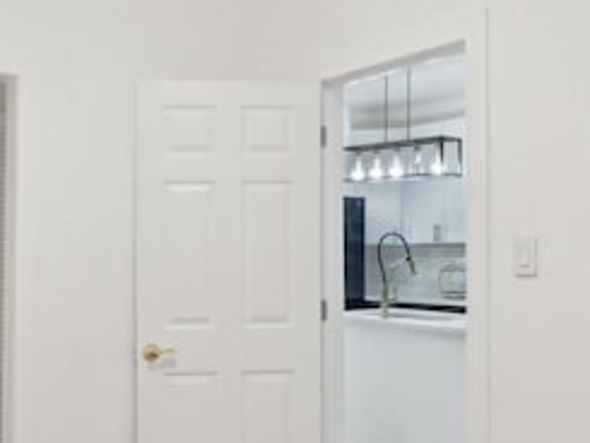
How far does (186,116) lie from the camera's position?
3410 mm

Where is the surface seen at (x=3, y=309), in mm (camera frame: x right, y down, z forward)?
(-1250, 376, 3318)

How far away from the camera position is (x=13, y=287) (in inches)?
121

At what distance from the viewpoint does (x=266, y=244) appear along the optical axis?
344 centimetres

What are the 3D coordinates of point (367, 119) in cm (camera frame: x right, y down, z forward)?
(65, -94, 740)

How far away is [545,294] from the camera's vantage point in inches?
103

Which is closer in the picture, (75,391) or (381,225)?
(75,391)

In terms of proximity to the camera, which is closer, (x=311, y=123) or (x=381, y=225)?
(x=311, y=123)

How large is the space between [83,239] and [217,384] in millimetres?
843

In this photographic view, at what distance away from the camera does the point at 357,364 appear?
5.32m

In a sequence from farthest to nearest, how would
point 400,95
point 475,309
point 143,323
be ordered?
point 400,95
point 143,323
point 475,309

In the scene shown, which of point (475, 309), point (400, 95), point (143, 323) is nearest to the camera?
point (475, 309)

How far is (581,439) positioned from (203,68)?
2.25m

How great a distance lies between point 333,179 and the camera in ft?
11.8

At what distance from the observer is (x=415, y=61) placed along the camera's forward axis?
3.18 metres

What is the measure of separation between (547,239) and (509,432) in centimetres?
66

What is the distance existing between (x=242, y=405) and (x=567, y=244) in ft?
5.10

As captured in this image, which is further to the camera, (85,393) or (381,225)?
(381,225)

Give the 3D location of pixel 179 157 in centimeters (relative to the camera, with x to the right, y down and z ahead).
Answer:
(-50, -27, 340)

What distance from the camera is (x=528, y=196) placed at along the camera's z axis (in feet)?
8.78

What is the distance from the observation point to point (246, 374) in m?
3.42

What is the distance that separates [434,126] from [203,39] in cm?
366

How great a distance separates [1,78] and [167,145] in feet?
2.39
